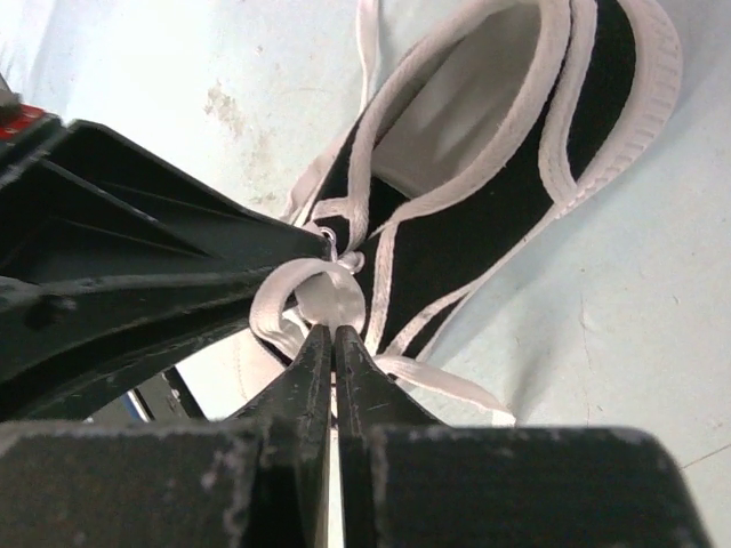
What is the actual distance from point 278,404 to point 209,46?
0.857ft

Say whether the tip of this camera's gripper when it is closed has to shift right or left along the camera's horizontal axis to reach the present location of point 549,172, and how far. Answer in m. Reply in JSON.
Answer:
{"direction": "right", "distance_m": 0.062}

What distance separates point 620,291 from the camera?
0.20 meters

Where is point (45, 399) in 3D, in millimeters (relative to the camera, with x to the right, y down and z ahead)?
(-75, 29, 110)

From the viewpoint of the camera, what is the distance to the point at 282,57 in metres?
0.26

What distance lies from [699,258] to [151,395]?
34.8 centimetres

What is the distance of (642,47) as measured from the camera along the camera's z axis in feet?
0.46

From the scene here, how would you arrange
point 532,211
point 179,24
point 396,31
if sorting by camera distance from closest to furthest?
point 532,211, point 396,31, point 179,24

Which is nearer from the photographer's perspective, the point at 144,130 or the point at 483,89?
the point at 483,89

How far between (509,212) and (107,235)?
11.4 centimetres

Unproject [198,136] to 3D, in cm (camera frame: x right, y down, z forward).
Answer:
(-10.4, -8.5, 29.8)

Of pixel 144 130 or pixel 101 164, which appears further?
pixel 144 130

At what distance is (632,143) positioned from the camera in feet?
0.52

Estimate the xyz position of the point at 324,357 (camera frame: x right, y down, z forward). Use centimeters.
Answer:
(-0.9, 1.9, 11.1)

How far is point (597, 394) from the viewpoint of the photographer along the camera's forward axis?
0.680ft

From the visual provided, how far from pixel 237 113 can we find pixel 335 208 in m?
0.14

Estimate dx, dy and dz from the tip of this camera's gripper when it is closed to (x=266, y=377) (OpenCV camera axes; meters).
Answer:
(-0.041, 0.035, 0.100)

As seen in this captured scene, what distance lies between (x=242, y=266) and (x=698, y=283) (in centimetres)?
16.2

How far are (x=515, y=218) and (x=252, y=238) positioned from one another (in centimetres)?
8.1

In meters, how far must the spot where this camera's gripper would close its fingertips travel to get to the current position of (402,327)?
0.04

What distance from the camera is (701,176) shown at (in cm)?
17.8

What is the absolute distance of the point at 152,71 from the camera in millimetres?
309

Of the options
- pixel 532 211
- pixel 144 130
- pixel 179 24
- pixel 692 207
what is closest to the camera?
pixel 532 211

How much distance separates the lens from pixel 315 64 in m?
0.25

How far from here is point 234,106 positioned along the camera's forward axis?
0.917 ft

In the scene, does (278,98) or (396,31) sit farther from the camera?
(278,98)

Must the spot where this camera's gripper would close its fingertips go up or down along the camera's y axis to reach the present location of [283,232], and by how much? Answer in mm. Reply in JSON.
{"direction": "up", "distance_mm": 31}
